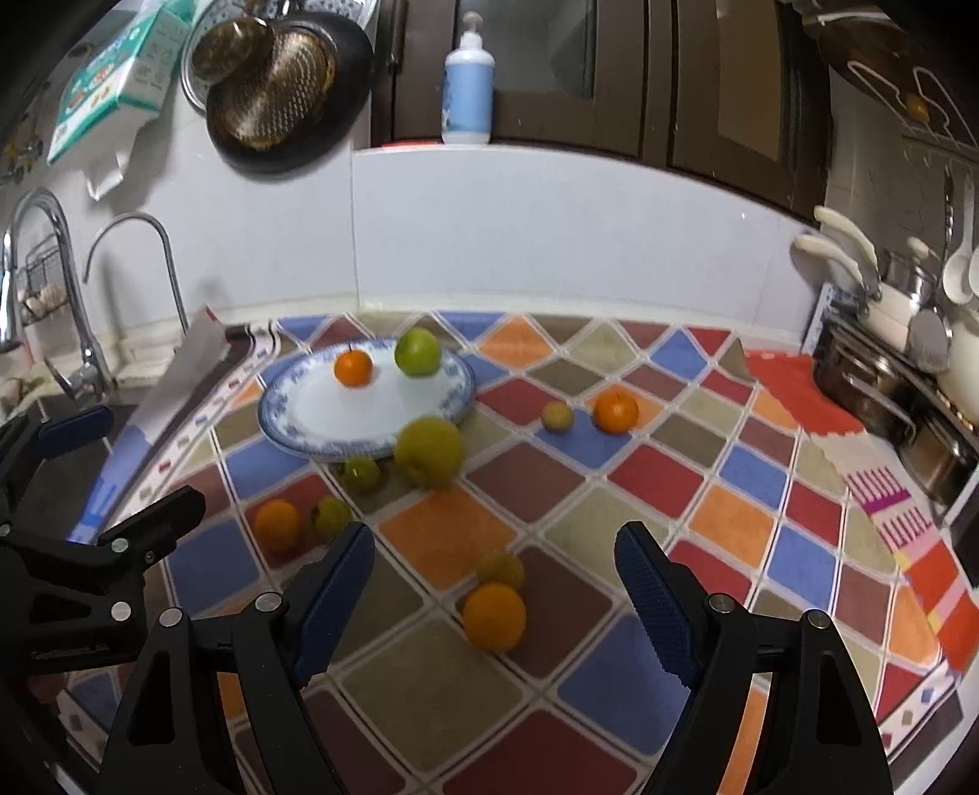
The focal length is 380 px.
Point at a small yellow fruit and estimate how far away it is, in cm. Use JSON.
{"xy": [497, 567], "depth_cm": 19.6}
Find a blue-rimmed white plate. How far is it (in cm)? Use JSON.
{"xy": [311, 415], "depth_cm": 32.7}
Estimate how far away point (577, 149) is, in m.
0.399
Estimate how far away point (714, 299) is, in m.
0.465
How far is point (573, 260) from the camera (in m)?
0.434
